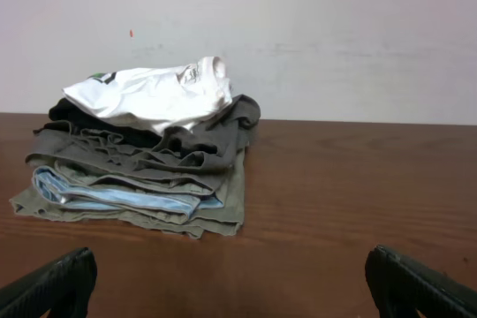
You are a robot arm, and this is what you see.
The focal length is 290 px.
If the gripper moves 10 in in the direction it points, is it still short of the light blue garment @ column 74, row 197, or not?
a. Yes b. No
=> b.
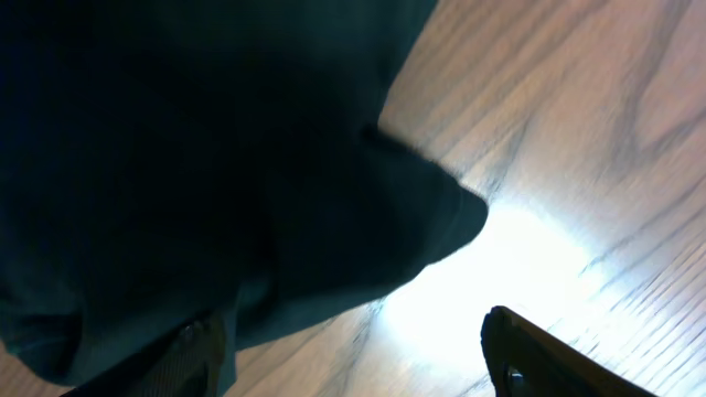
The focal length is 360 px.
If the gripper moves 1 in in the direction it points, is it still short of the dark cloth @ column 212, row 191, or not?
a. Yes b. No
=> a.
